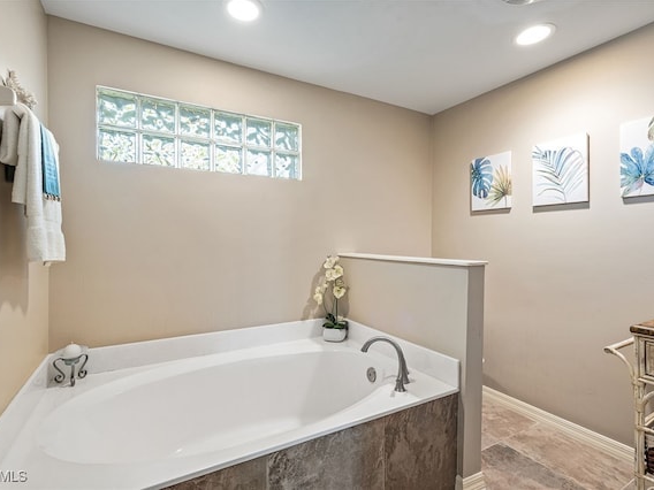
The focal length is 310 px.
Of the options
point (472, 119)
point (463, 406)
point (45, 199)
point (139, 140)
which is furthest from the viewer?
point (472, 119)

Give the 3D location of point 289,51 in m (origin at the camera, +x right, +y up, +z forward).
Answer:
(-0.25, 1.27, 2.00)

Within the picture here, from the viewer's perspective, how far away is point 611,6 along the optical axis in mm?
1639

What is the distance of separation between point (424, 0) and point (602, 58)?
1.25 meters

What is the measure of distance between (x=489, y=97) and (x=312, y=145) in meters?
1.52

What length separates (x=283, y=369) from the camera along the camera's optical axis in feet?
6.80

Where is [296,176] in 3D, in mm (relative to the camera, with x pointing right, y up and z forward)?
(-247, 541, 2416)

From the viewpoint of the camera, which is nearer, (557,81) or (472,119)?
(557,81)

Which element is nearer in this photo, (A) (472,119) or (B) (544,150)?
(B) (544,150)

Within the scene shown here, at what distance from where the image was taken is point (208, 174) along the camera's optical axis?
2.05m

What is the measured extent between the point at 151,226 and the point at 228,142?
781 millimetres

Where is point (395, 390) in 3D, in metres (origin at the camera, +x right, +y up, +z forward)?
(0.33, -0.72, 1.54)

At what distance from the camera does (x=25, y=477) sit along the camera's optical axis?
0.94 metres

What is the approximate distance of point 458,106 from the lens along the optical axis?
285cm

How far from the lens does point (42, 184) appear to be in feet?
3.70

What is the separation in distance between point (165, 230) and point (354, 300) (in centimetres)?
142

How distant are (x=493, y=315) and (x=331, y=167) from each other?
1791mm

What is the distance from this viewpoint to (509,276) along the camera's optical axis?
2.45 metres

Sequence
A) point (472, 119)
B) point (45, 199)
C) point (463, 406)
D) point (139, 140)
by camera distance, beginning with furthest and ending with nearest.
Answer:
point (472, 119)
point (139, 140)
point (463, 406)
point (45, 199)

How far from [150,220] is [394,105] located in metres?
2.30

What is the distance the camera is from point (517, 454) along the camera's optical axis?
1863mm

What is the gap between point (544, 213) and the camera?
87.9 inches

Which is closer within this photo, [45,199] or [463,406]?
[45,199]
